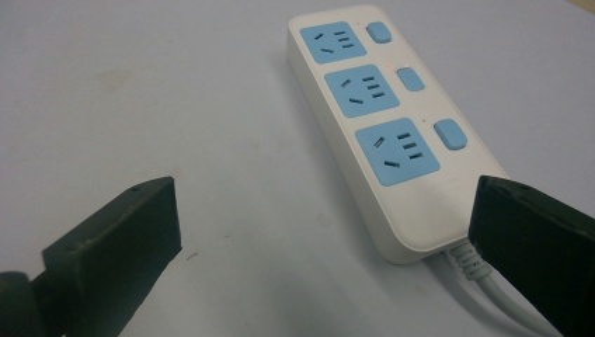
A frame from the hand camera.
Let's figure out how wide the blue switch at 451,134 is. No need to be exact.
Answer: 18 mm
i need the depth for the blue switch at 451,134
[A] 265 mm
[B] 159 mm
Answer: B
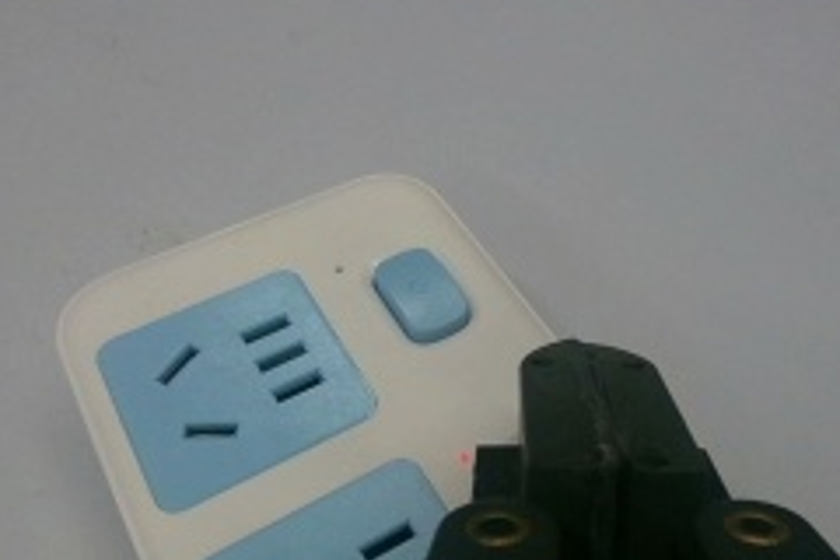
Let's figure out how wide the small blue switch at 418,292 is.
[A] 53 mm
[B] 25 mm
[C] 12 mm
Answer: C
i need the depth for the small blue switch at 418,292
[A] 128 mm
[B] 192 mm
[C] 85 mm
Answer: A
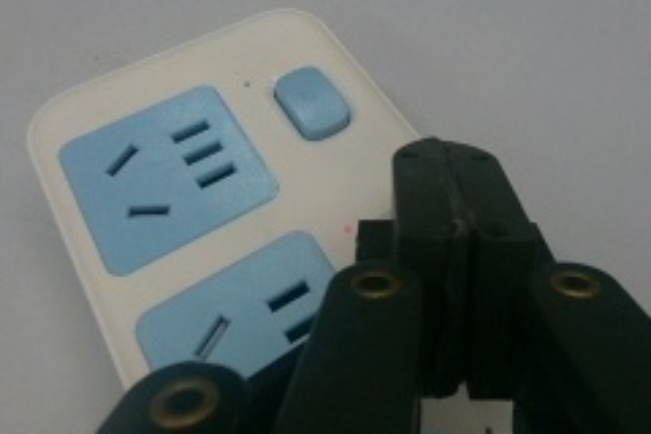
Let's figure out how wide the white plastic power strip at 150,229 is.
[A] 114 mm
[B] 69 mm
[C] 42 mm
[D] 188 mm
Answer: B
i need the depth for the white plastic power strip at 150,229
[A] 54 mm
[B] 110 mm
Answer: B
